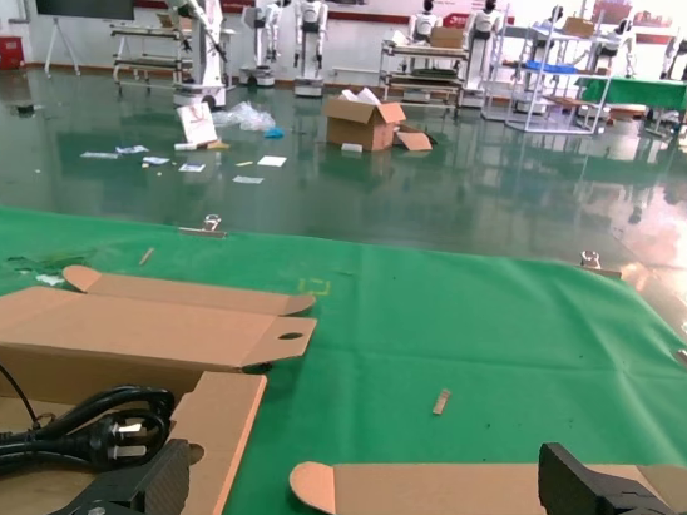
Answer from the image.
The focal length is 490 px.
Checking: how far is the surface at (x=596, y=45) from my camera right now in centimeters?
499
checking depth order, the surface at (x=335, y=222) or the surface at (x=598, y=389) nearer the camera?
surface at (x=598, y=389)
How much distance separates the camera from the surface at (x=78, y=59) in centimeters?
566
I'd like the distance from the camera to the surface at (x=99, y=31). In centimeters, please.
554
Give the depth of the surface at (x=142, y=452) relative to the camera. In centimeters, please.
35
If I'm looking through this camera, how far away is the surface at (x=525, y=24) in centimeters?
539
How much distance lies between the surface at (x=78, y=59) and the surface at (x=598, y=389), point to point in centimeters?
666
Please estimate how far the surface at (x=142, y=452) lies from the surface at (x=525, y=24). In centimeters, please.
614
